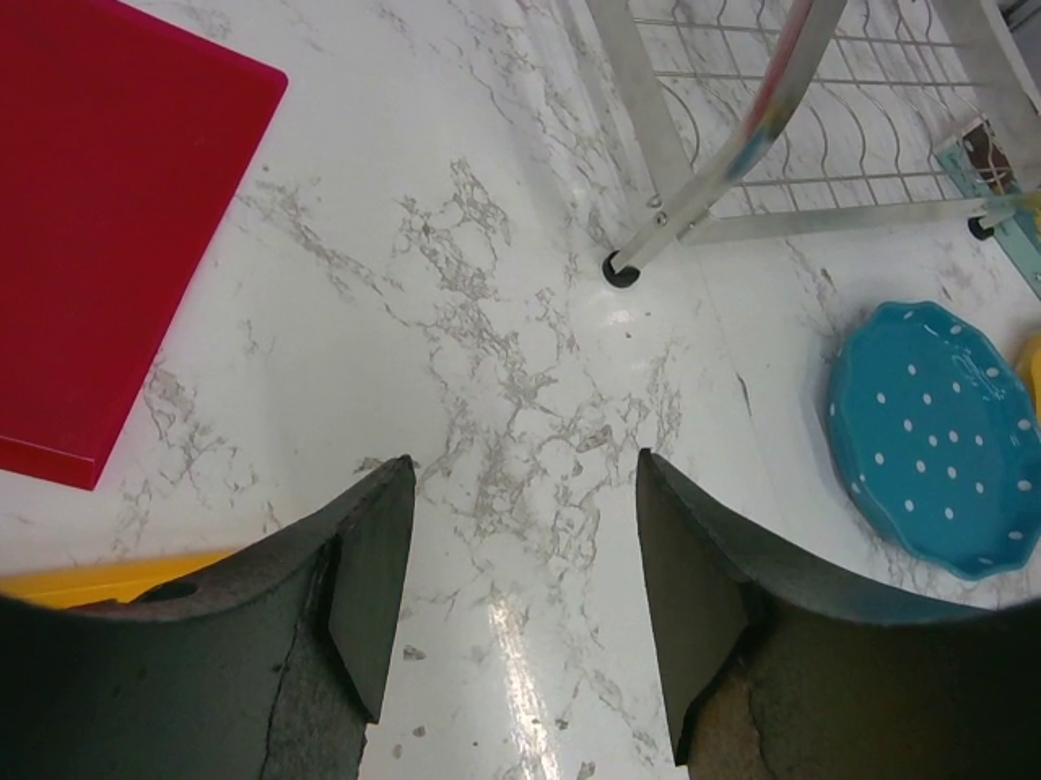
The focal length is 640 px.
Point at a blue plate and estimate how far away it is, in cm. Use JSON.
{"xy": [931, 415], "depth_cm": 45.2}
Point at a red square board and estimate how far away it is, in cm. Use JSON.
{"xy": [135, 121], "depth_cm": 31.8}
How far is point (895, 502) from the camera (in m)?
0.416
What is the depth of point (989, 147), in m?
0.549
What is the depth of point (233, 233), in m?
0.322
